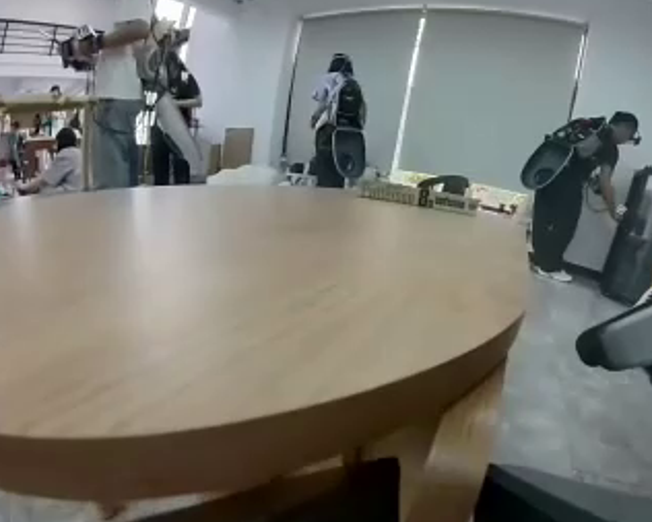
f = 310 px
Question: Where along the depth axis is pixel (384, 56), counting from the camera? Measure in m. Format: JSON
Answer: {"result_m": 3.41}

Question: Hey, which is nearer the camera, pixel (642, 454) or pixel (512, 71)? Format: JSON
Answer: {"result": "pixel (642, 454)"}

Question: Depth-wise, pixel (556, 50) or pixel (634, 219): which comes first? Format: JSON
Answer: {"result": "pixel (634, 219)"}

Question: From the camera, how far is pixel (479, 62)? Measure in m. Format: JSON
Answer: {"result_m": 2.79}

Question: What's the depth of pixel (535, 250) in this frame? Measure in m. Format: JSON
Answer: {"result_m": 2.18}

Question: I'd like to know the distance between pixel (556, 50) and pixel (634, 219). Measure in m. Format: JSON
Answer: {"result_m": 1.96}

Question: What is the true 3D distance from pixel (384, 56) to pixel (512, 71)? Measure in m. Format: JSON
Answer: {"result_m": 1.48}

